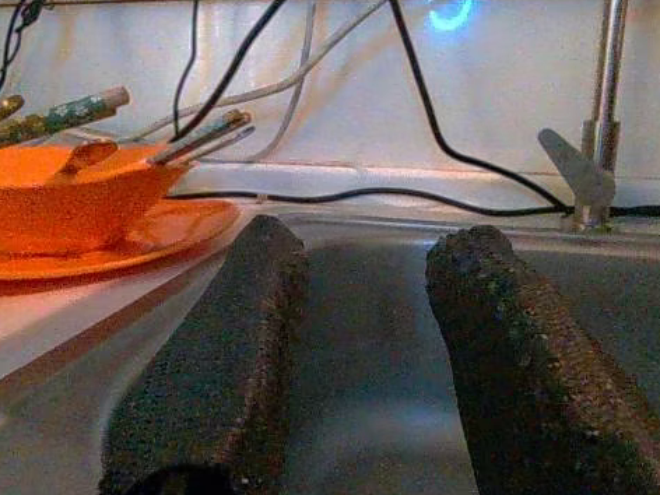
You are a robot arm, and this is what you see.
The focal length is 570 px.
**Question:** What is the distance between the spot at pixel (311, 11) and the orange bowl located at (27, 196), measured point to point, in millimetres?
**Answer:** Close to 286 mm.

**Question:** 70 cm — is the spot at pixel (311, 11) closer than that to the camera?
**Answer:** Yes.

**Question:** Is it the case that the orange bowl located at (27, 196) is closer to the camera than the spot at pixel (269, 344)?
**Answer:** No.

